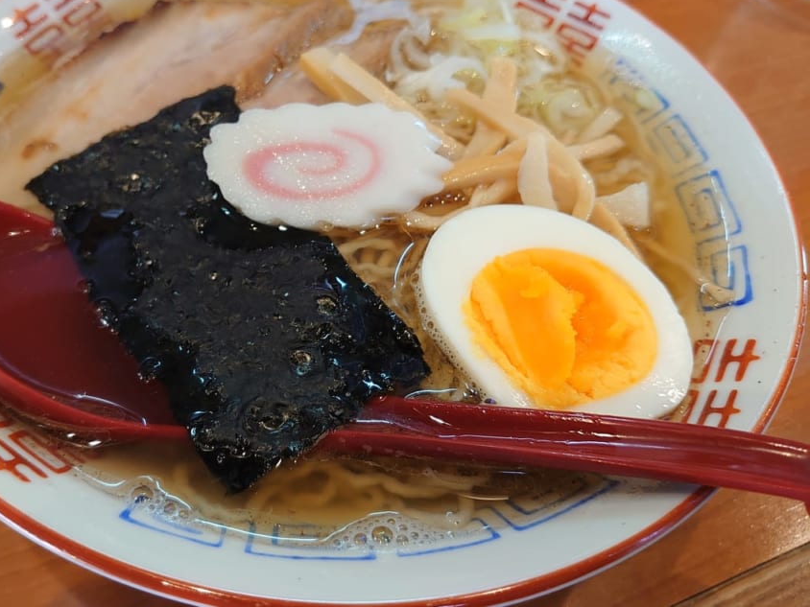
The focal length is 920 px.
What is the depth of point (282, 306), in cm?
16.9
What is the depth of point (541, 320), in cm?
16.2
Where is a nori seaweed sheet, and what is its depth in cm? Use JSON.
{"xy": [223, 295], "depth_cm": 17.1}
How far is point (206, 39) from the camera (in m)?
0.225
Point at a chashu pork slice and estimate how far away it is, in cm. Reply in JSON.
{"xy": [141, 83], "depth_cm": 21.4}
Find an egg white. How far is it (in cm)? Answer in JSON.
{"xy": [559, 234], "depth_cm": 17.7}
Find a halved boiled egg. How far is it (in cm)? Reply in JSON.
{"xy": [553, 314], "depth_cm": 16.2}
